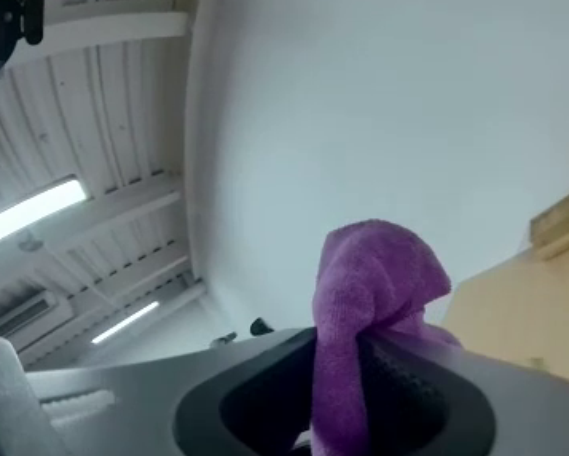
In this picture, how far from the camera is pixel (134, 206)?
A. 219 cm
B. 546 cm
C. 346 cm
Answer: A
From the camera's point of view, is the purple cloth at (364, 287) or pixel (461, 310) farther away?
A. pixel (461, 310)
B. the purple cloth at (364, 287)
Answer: A
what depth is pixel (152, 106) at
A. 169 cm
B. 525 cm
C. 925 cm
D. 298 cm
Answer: A
